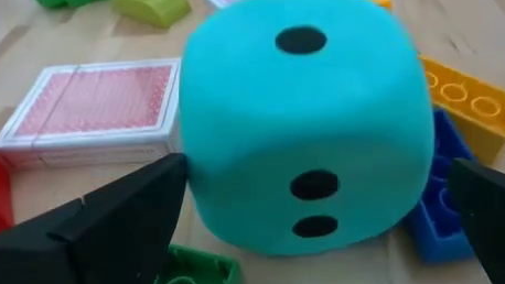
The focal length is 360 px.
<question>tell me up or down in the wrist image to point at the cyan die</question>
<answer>up</answer>
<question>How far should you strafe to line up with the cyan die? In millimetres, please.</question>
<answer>6 mm to the left</answer>
